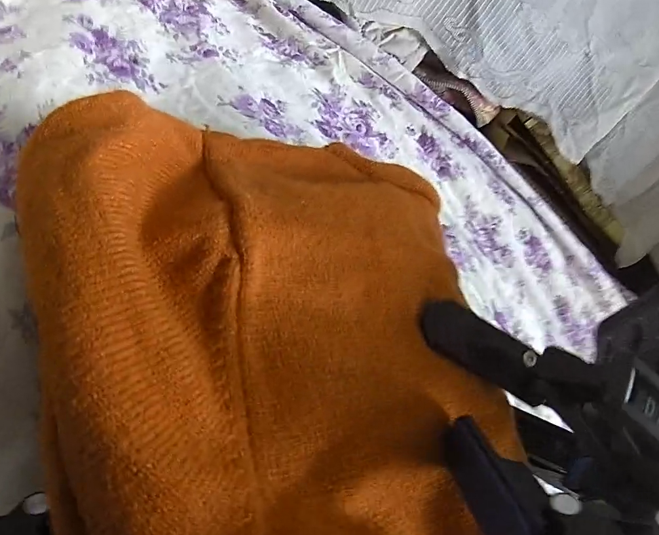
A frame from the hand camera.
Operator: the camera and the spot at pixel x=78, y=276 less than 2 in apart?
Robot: No.
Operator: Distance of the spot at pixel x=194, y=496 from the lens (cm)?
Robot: That's 6.5 cm.
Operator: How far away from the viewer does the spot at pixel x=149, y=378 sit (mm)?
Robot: Roughly 72 mm.
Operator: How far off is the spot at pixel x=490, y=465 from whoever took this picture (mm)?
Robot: Estimated at 86 mm.
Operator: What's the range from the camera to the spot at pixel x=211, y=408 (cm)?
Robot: About 7.9 cm from the camera.
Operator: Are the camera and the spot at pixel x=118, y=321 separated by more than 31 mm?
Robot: Yes.
